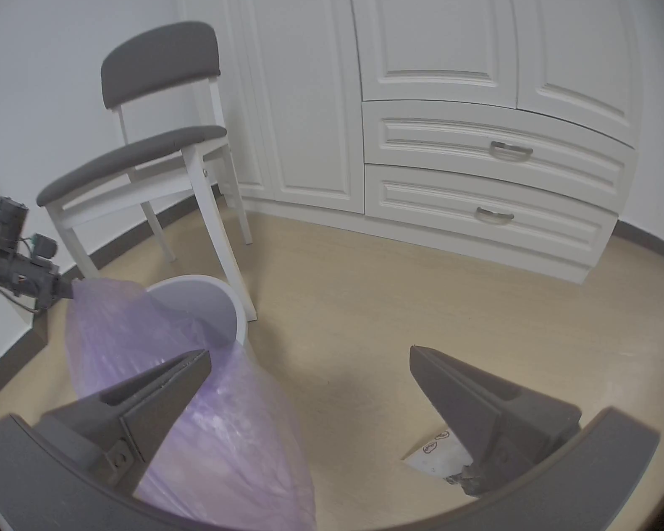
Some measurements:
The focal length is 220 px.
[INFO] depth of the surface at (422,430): 321 mm.
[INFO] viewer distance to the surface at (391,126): 509 mm.
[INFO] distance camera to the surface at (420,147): 514 mm.
